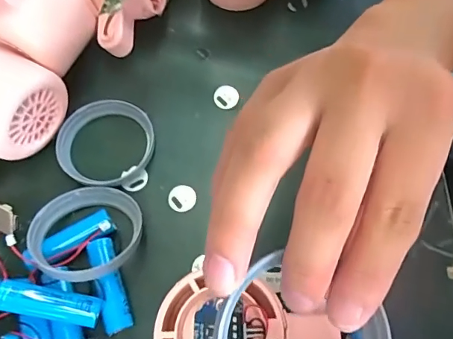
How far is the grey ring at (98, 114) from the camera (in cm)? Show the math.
Endpoints: (55, 142), (155, 142)
Real size ≈ 6.3 cm
Size in the image = 155 - 55 = 100 px
Focal length ≈ 430 px
Distance from the camera = focal length * real size / size in the image = 430 * 6.3 / 100 = 27.1 cm
